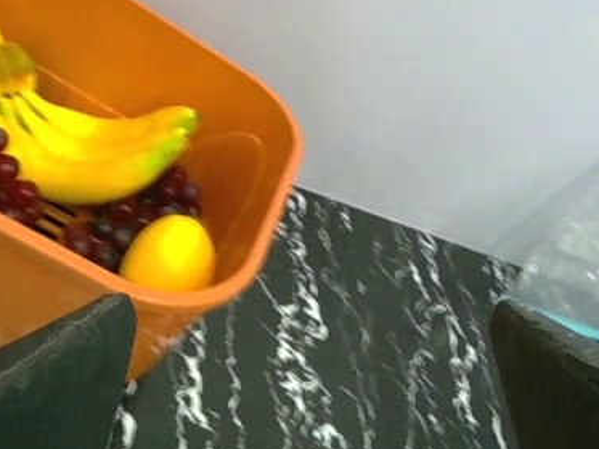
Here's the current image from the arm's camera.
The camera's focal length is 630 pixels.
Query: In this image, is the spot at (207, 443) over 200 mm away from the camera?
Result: yes
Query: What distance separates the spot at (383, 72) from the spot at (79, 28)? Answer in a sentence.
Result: The spot at (383, 72) and the spot at (79, 28) are 298 mm apart.
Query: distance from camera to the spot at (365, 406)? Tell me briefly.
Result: The depth at the spot at (365, 406) is 602 mm.
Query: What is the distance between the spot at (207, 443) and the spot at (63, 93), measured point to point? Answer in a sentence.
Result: The actual distance between the spot at (207, 443) and the spot at (63, 93) is close to 339 mm.
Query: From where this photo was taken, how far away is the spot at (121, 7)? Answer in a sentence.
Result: In this image, the depth of the spot at (121, 7) is roughly 528 mm.
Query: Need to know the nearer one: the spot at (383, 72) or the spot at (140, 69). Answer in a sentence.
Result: Between the spot at (383, 72) and the spot at (140, 69), the one more in the foreground is the spot at (140, 69).
